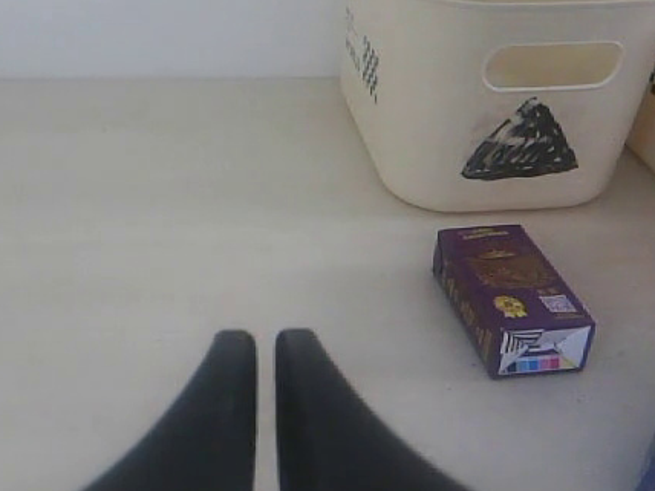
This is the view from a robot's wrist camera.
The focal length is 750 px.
will need to grip the purple carton at (528, 326), how wide is it
Tell me briefly.

Roughly 5.4 centimeters.

What is the true length of the purple carton at (528, 326), not its size in pixels? Answer in a sentence.

I'd guess 9.3 centimeters.

From where this photo was taken, how far away is the purple carton at (528, 326)? Answer in a sentence.

Its depth is about 35.3 centimeters.

